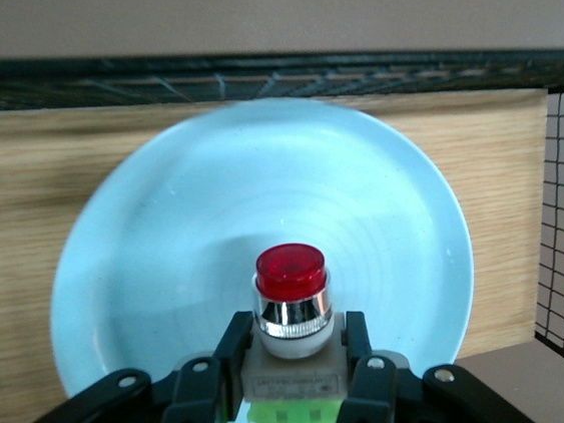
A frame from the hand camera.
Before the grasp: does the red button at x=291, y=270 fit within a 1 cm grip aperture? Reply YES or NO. NO
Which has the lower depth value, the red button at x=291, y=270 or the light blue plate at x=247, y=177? the red button
